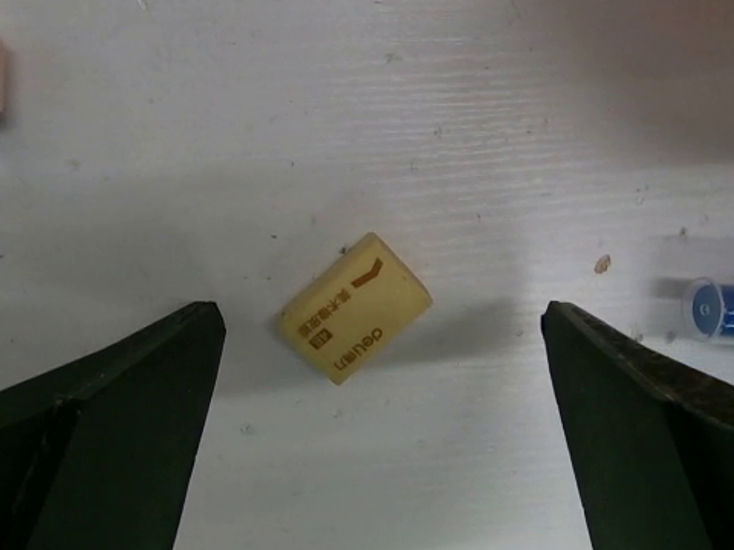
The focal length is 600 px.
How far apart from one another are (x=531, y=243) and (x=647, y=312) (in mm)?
41

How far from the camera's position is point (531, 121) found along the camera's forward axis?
0.474 feet

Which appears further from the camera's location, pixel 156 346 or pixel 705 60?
pixel 705 60

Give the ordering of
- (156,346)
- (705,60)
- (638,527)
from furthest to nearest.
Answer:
(705,60)
(156,346)
(638,527)

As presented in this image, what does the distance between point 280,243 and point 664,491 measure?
9.9 centimetres

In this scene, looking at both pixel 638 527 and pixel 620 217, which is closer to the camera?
pixel 638 527

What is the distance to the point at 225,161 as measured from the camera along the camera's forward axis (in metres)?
0.142

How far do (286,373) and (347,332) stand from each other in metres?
0.025

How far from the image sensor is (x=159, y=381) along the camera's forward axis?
0.122 meters

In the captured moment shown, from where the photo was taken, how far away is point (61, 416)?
0.089m

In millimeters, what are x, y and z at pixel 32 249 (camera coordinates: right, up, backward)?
(-79, 6, -145)

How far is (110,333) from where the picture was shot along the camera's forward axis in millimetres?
153

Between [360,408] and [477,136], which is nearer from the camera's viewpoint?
[477,136]

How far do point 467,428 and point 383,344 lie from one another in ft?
0.137

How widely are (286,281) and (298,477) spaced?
5.7cm

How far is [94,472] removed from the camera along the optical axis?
0.321 feet

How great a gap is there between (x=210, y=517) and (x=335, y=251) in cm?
8.4

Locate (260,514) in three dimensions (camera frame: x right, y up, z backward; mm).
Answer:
(-30, -67, -173)

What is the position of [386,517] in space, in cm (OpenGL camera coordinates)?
(0.6, -7.0, -17.7)

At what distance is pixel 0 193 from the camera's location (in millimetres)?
141

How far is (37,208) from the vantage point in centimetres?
14.2

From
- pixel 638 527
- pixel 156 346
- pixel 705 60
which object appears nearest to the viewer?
pixel 638 527

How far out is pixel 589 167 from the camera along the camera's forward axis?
14.9 cm
